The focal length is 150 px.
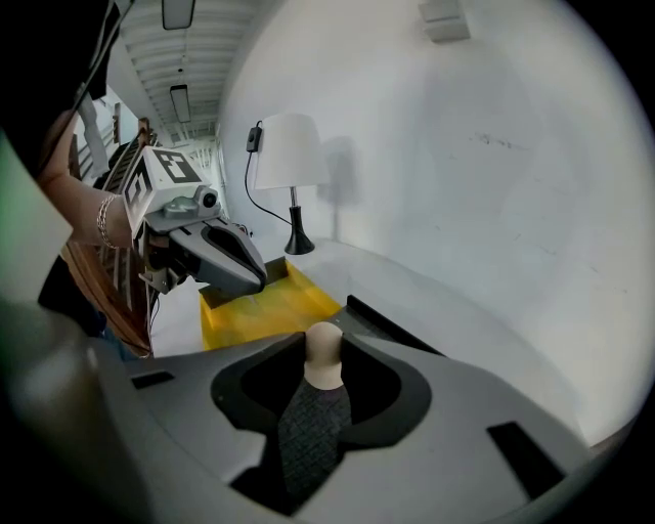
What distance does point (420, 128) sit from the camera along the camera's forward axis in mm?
231

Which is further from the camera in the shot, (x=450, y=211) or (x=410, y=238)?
(x=410, y=238)

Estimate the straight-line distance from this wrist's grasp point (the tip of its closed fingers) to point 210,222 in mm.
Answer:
171

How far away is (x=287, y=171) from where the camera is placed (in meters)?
0.30

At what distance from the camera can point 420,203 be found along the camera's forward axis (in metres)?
0.30

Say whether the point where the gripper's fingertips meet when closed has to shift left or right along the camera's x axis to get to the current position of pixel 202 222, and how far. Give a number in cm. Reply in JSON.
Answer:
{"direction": "left", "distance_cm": 13.7}

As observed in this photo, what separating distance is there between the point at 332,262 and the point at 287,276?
12.9 cm

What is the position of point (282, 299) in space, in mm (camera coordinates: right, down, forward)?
(-85, 82, 297)

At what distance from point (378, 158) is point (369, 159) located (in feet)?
0.08

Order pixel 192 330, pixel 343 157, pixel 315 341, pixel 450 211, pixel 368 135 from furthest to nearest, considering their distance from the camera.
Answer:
1. pixel 343 157
2. pixel 368 135
3. pixel 450 211
4. pixel 192 330
5. pixel 315 341

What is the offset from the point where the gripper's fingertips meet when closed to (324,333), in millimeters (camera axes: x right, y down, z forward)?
(7, 4, 3)

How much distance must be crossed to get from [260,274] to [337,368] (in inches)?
4.47

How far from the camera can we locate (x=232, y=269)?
0.13 m

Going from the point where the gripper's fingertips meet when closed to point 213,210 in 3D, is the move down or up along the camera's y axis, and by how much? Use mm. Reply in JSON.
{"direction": "up", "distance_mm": 113}

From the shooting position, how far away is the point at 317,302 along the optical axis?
27.4 cm

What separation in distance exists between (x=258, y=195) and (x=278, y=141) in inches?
38.94

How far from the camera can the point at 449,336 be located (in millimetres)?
203

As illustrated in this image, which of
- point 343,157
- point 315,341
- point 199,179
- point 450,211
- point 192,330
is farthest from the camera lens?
point 343,157

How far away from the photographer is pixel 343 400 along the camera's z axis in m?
0.11

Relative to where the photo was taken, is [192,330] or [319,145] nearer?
[192,330]

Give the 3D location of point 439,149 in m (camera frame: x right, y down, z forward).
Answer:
(0.224, -0.214, 0.224)

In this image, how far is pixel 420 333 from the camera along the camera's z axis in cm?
21.7

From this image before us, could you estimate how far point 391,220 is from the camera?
0.37m

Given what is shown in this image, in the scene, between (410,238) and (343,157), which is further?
(343,157)

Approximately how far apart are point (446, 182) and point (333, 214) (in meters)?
0.36

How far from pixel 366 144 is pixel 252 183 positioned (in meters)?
0.31

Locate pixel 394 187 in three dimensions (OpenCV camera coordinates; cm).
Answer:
(16.7, -17.1, 33.4)
